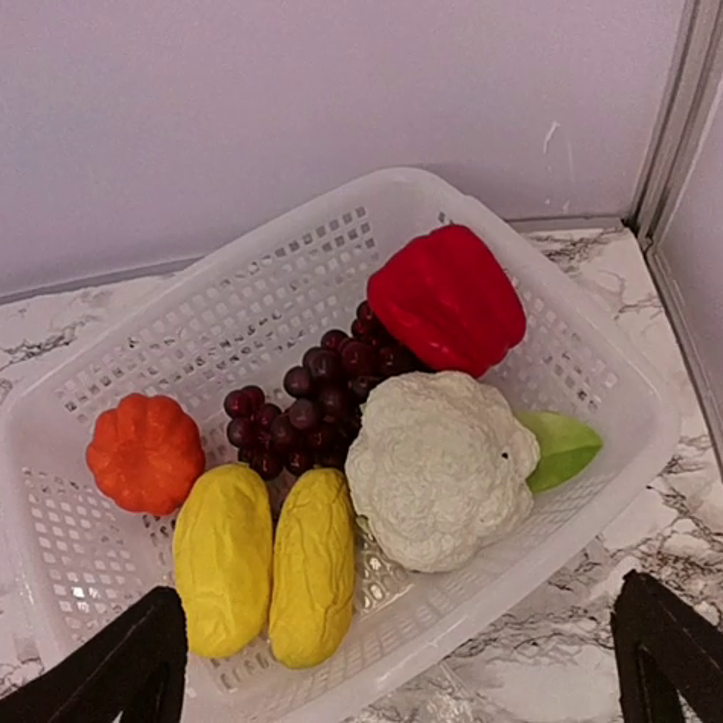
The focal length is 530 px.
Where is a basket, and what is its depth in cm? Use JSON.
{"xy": [226, 326], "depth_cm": 34.7}
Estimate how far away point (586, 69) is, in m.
0.35
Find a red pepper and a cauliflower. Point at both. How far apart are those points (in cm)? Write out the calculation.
Red pepper: pixel (442, 296), depth ≈ 29.2 cm
Cauliflower: pixel (442, 460), depth ≈ 25.9 cm
Offset across the image ≈ 8.6 cm
Depth offset = 29.2 − 25.9 = 3.3 cm
Total distance = √(offset across the image² + depth offset²) = √(8.6² + 3.3²) = 9.2 cm
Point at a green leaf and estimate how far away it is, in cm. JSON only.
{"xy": [571, 445], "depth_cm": 28.3}
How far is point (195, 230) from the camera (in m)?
0.46
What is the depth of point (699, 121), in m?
0.35
